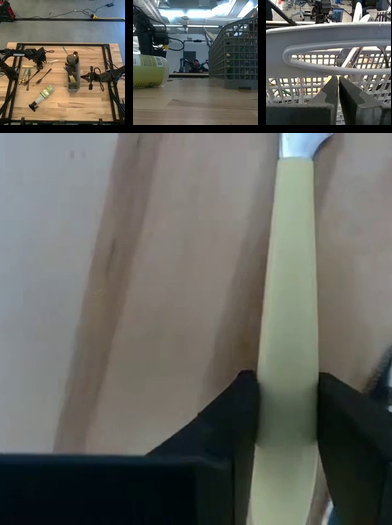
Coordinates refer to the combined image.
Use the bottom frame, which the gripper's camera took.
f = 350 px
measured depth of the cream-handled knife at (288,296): 10 cm
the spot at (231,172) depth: 10 cm
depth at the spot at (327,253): 10 cm
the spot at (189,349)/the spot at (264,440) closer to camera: the spot at (264,440)
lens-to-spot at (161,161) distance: 11 cm
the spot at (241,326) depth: 11 cm
